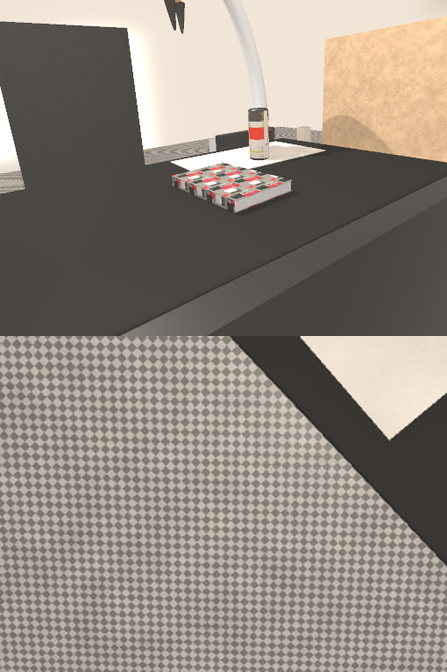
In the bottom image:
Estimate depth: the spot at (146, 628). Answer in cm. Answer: 139.0
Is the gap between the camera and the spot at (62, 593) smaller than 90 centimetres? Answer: No
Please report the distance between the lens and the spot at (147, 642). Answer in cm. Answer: 139.8
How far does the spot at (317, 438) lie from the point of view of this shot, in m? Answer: 1.247
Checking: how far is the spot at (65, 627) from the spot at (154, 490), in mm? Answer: 316
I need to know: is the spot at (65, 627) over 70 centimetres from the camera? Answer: Yes
